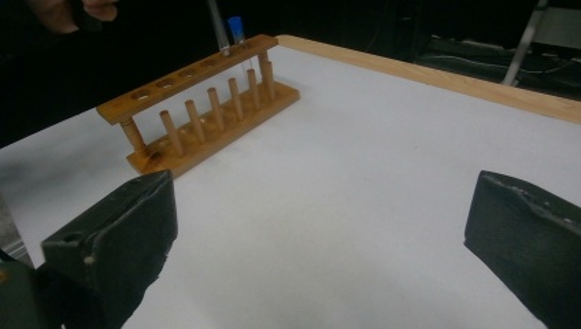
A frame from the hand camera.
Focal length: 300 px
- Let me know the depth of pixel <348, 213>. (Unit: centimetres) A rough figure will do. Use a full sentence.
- From where the picture was taken, pixel <348, 213> is about 28 centimetres away.
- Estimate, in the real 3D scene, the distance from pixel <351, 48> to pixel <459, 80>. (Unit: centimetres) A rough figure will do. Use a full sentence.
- Pixel <351, 48> and pixel <459, 80> are 125 centimetres apart.
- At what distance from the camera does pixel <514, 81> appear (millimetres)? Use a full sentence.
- Pixel <514, 81> has a depth from the camera of 1514 millimetres.
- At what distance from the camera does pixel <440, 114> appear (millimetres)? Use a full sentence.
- From the lens, pixel <440, 114> is about 387 millimetres away.
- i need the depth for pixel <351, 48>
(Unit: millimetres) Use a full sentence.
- Pixel <351, 48> appears at a camera distance of 1632 millimetres.
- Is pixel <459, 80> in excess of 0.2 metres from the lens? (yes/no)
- Yes.
